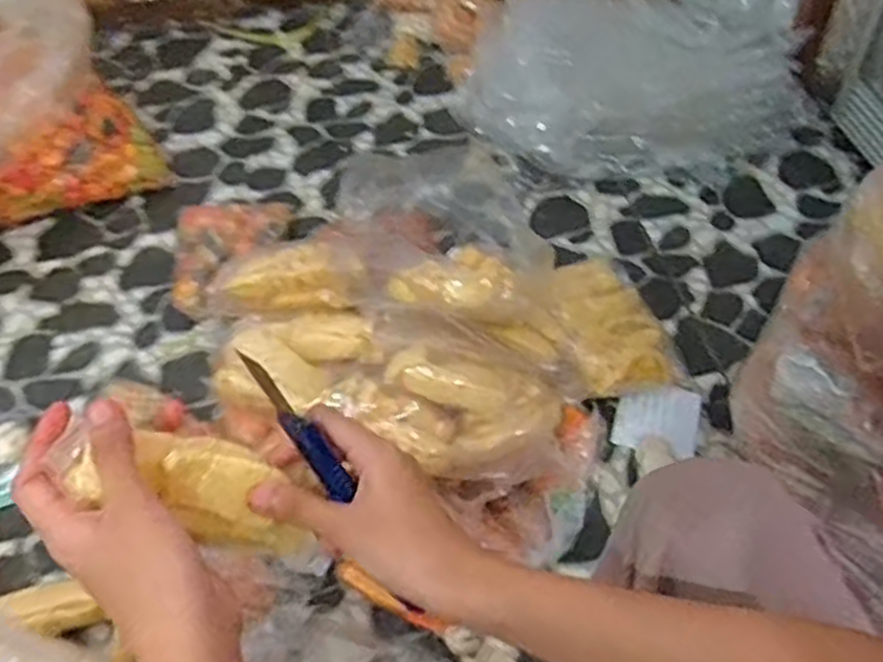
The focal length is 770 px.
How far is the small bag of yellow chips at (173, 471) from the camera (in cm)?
36.8
